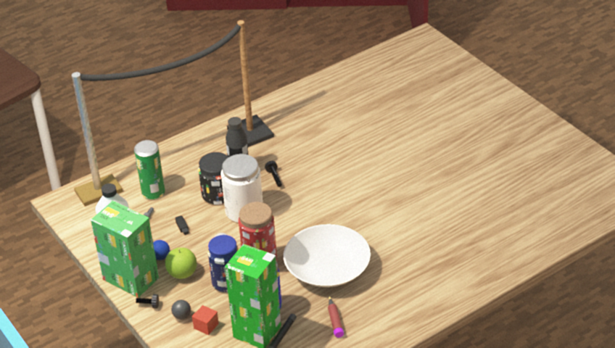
<question>how about the jar at pixel (x=240, y=183), is it farther than 20 feet from the camera</question>
<answer>no</answer>
<question>does the box at pixel (x=125, y=249) exceed 3 feet in distance from the camera</question>
<answer>yes</answer>
<question>Is the point at (x=108, y=241) further back in the scene than the point at (x=25, y=11)?</question>
<answer>no</answer>
